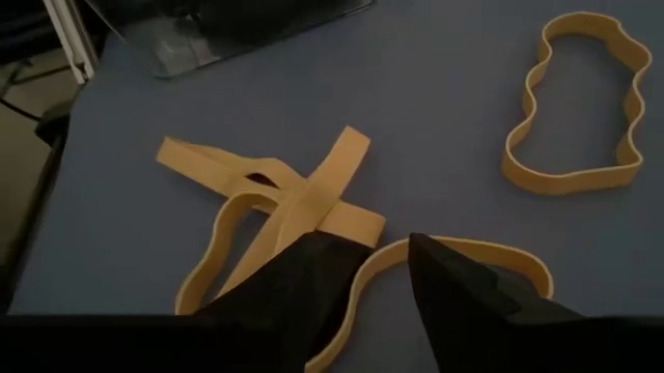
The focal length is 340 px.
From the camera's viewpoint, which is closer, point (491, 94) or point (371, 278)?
point (371, 278)

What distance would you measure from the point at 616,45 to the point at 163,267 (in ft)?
0.997

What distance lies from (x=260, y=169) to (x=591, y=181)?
0.171m

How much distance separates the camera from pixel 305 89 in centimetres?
25.7

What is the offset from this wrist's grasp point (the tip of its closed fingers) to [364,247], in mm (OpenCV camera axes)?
(3, 8, 43)

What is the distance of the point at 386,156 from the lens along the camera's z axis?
0.201 meters

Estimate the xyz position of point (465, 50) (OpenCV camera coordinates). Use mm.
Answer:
(96, -102, 248)

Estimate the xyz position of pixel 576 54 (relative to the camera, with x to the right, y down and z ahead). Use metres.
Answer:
(0.160, -0.090, 0.223)

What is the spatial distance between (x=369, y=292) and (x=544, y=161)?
0.116 meters

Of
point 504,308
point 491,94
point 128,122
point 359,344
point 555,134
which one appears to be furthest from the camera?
point 128,122

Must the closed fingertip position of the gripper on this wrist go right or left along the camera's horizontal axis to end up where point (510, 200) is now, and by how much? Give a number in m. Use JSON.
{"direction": "right", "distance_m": 0.077}

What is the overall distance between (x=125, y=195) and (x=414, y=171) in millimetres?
190

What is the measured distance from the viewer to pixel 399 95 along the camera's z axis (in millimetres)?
232

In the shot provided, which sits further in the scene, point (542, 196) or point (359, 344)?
point (542, 196)

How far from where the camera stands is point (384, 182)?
0.190 metres

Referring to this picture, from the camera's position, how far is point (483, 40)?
250 mm

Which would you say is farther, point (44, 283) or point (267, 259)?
point (44, 283)

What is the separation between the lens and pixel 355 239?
15.3 centimetres

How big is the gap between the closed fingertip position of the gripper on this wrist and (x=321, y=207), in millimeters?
54

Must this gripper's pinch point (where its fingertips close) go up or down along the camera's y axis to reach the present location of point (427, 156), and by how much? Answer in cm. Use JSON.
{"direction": "up", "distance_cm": 3.7}

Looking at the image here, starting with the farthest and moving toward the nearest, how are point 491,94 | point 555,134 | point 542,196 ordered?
point 491,94, point 555,134, point 542,196

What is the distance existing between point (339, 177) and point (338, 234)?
1.15 inches

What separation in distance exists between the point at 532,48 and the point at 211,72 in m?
0.257

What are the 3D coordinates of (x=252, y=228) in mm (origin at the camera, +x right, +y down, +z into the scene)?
(-46, 22, 189)

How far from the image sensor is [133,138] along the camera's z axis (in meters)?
0.263

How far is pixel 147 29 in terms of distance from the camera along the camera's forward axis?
376mm

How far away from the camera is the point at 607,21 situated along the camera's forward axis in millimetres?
216
